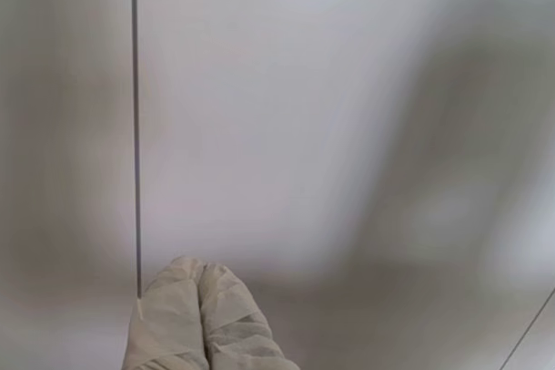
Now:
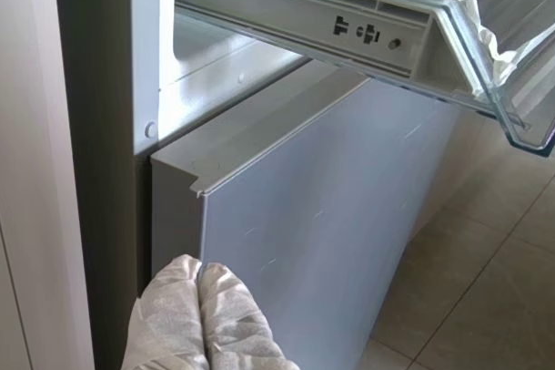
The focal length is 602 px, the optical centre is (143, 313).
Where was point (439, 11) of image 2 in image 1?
out of view
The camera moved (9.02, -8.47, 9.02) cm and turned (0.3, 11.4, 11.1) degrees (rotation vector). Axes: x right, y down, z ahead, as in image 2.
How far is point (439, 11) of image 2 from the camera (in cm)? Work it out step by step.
In image 1: out of view, so can't triangulate
Estimated depth ≈ 30.8 cm
